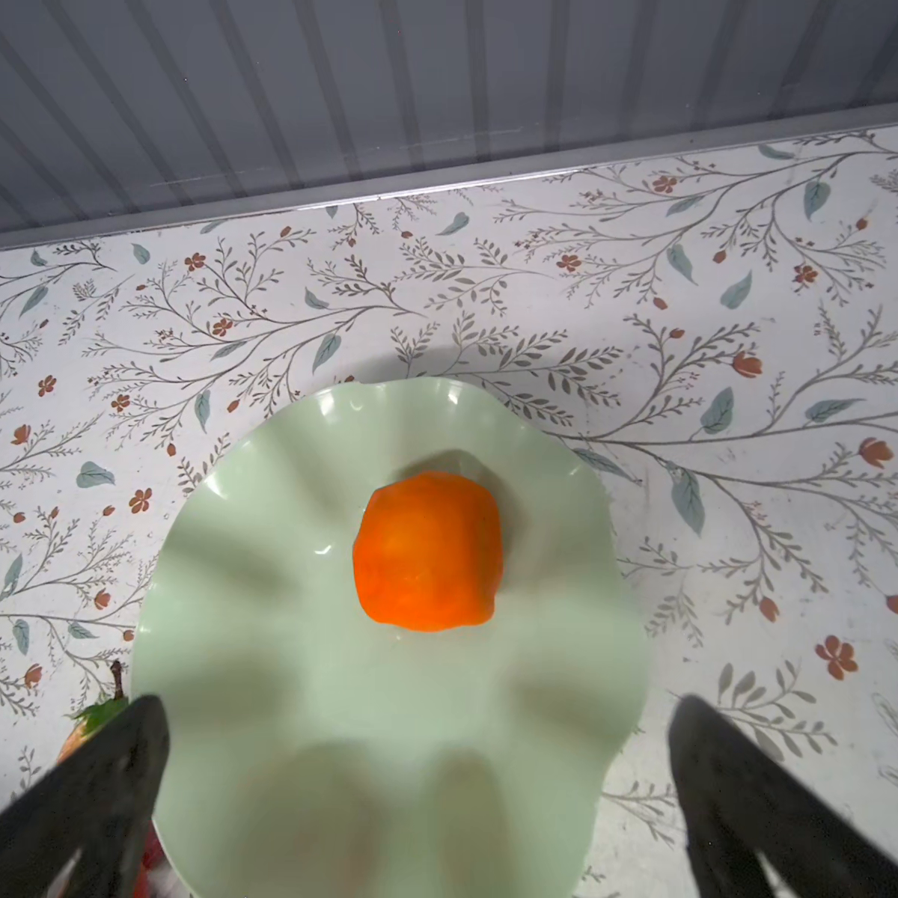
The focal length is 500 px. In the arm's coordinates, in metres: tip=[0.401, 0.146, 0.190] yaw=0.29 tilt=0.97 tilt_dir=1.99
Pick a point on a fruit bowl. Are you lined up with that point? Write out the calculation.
Fruit bowl: pixel (388, 762)
Where the gripper would land if it went straight down: (479, 722)
Error right in the picture ≈ -0.045 m
Error up in the picture ≈ -0.016 m
Picture right, in the arm's axes = (cos(yaw), sin(yaw)) = (cos(0.29), sin(0.29)) = (0.958, 0.286)
Picture up, in the arm's axes = (-sin(yaw), cos(yaw)) = (-0.286, 0.958)
Move = error right × picture right + error up × picture up = -0.045 × (0.958, 0.286) + (-0.016) × (-0.286, 0.958) = (-0.039, -0.028) m
Target = tip + move = (0.401, 0.146) + (-0.039, -0.028) = (0.362, 0.118) m
Length of the move = √((-0.039)² + (-0.028)²) = 0.048 m
Lined up (within 0.02 m)? 0.048 ≥ 0.02, so no
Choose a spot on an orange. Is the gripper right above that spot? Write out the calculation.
Orange: pixel (428, 556)
Where the gripper would land if it went straight down: (479, 722)
Error right in the picture ≈ -0.013 m
Error up in the picture ≈ 0.060 m
Picture right, in the arm's axes = (cos(yaw), sin(yaw)) = (cos(0.29), sin(0.29)) = (0.958, 0.286)
Picture up, in the arm's axes = (-sin(yaw), cos(yaw)) = (-0.286, 0.958)
Move = error right × picture right + error up × picture up = -0.013 × (0.958, 0.286) + 0.060 × (-0.286, 0.958) = (-0.030, 0.054) m
Target = tip + move = (0.401, 0.146) + (-0.030, 0.054) = (0.371, 0.200) m
Length of the move = √((-0.030)² + 0.054²) = 0.062 m
Lined up (within 0.02 m)? 0.062 ≥ 0.02, so no
